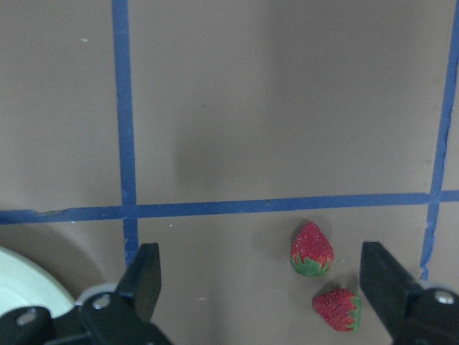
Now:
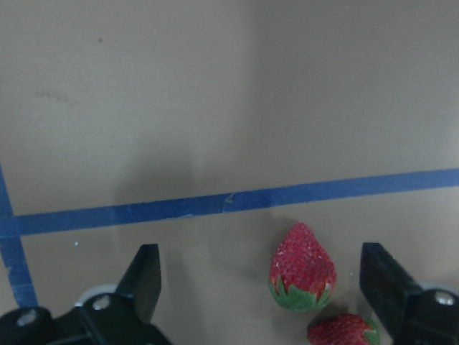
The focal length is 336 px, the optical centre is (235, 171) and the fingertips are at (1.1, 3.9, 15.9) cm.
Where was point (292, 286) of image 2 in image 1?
[306, 257]
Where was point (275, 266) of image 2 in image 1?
[295, 246]
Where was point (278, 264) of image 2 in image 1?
[297, 245]
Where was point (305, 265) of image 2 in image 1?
[315, 246]
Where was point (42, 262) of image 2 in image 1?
[148, 237]
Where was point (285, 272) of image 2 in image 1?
[301, 249]
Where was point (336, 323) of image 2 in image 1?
[332, 293]
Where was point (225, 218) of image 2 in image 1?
[264, 215]
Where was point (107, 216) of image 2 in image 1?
[192, 209]
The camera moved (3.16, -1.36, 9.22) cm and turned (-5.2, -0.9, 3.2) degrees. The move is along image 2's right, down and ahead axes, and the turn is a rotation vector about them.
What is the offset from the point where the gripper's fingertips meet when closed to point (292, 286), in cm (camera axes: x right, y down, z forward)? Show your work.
In image 1: (306, 257)
Lens distortion: small
Without the rotation = (306, 257) rotated by (5.2, 0.9, -3.2) degrees = (314, 221)
Disparity in y = 221 - 286 = -65 px
Pixels from centre = 221 - 171 = 50 px
Depth = (focal length * move down - pixels from centre * move ahead) / disparity = (336 * (-1.36) - 50 * 9.22) / (-65) = (-456.96 - 461) / (-65) = -917.96 / (-65) = 14.1 cm
Right of the camera = (x - centre x) * depth / focal length = (292 - 235) * 14.1 / 336 = 2.4 cm
Down from the camera = (y - centre y) * depth / focal length = (286 - 171) * 14.1 / 336 = 4.8 cm
From the fingertips = (right, down, depth) - fingertips = (2.4, 4.8, 14.1) - (1.1, 3.9, 15.9) = (1.3, 0.9, -1.8) cm
Is that point where the fingertips would close? yes
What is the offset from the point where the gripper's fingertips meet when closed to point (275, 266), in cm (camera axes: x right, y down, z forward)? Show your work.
In image 1: (295, 246)
Lens distortion: small
Without the rotation = (295, 246) rotated by (5.2, 0.9, -3.2) degrees = (303, 211)
Disparity in y = 211 - 266 = -55 px
Pixels from centre = 211 - 171 = 40 px
Depth = (focal length * move down - pixels from centre * move ahead) / disparity = (336 * (-1.36) - 40 * 9.22) / (-55) = (-456.96 - 368.8) / (-55) = -825.76 / (-55) = 15.0 cm
Right of the camera = (x - centre x) * depth / focal length = (275 - 235) * 15.0 / 336 = 1.8 cm
Down from the camera = (y - centre y) * depth / focal length = (266 - 171) * 15.0 / 336 = 4.2 cm
From the fingertips = (right, down, depth) - fingertips = (1.8, 4.2, 15.0) - (1.1, 3.9, 15.9) = (0.7, 0.3, -0.9) cm
Is that point where the fingertips would close? yes
